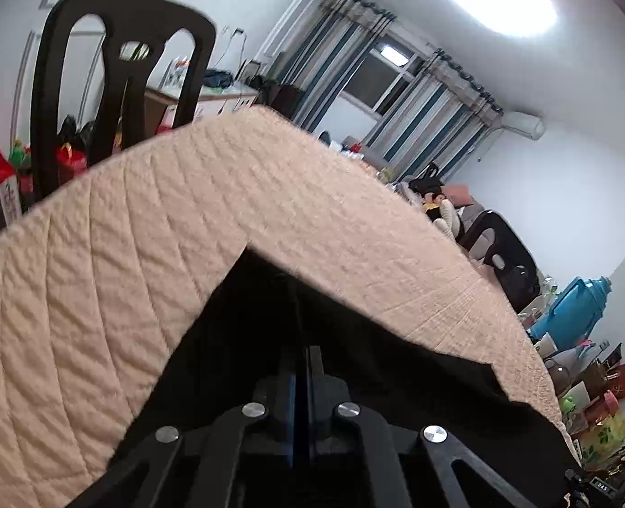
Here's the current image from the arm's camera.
Query: Depth reading at the spot at (509, 407), in cm? Leave out the unit.
Result: 21.9
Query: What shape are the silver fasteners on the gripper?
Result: They are round.
Query: What's the extra depth of the spot at (68, 331) beyond the spot at (399, 433), in cm? Leave out the unit.
Result: 2.3
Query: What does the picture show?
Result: A black gripper reaches toward black fabric lying on a padded, peach-colored surface in a cluttered room with a chair, a curtained window and various household items.
Query: The quilted bench cover at (74, 309) vs the pants at (230, 331), which is nearer the lens?
Result: quilted bench cover
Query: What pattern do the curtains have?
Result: The curtains have vertical stripes.
